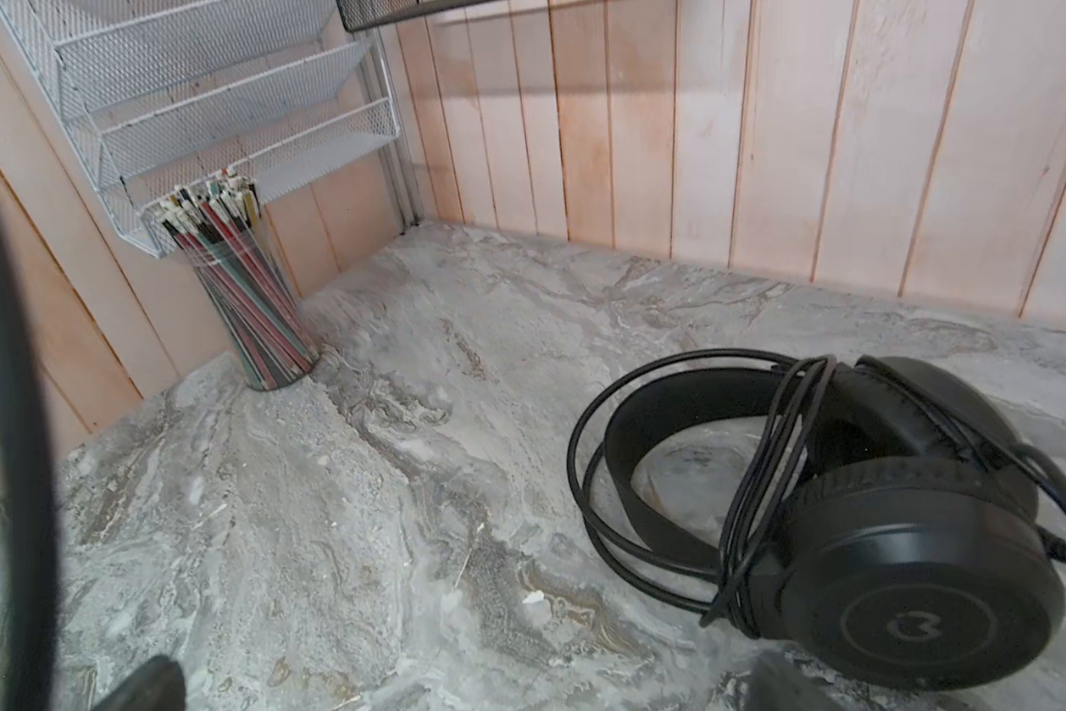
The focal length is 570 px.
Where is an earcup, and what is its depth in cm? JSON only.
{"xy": [920, 595], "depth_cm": 22.0}
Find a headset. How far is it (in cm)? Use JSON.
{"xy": [886, 556], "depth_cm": 21.6}
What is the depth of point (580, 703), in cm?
28.4
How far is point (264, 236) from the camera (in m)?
0.529
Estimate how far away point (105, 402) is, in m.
0.681
